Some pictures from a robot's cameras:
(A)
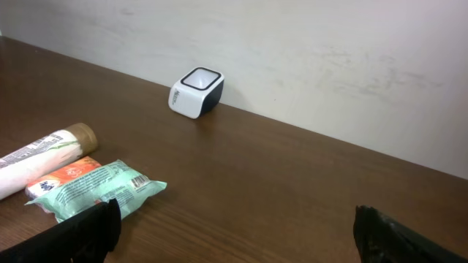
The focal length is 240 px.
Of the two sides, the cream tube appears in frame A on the left.
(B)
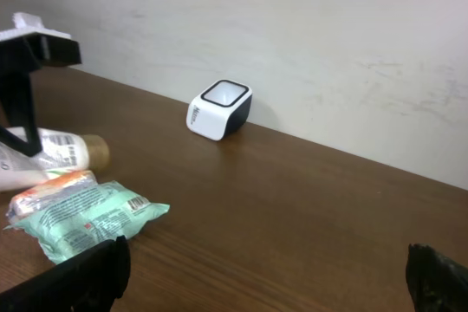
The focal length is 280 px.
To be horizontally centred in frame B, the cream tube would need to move right.
